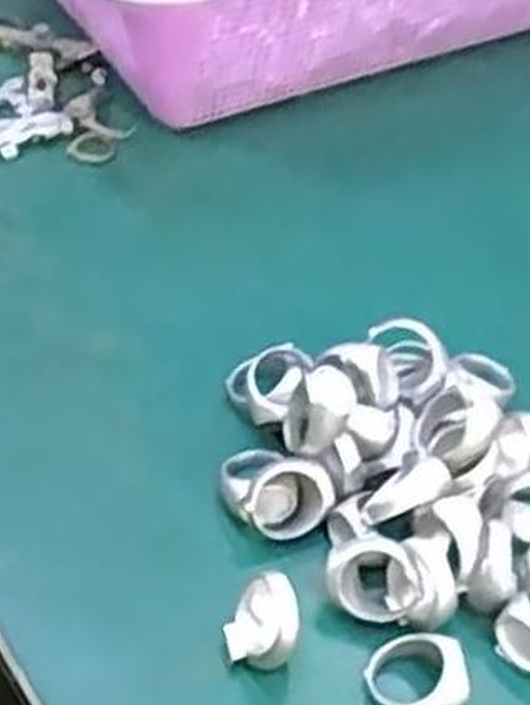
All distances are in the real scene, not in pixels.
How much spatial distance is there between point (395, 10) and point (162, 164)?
123mm

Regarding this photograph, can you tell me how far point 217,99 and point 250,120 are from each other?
0.024 meters

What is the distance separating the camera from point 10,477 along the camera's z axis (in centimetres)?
37.8

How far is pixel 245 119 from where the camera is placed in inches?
20.40

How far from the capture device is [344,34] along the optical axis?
517mm

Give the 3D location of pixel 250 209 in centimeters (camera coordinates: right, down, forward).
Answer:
(-0.6, -5.7, 47.6)

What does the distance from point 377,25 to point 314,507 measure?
253 mm

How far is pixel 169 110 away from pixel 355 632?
255 millimetres

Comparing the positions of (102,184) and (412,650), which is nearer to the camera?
(412,650)

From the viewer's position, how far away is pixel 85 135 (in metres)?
0.502

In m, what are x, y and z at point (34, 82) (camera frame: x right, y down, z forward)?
(-0.104, -0.120, 0.527)

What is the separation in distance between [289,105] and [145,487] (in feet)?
0.718

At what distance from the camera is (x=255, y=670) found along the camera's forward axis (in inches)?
12.71

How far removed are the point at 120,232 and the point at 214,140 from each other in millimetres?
70

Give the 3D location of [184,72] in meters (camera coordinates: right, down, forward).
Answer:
(-0.033, -0.113, 0.483)

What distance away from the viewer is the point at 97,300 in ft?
1.445

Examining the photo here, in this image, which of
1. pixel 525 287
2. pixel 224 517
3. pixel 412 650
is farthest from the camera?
pixel 525 287

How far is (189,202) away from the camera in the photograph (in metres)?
0.482

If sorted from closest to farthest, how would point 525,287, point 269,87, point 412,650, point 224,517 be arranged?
point 412,650
point 224,517
point 525,287
point 269,87

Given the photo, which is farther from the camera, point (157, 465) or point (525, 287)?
point (525, 287)

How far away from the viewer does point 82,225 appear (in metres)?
0.470

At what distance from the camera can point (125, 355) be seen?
0.423 meters

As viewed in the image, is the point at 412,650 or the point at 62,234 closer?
the point at 412,650
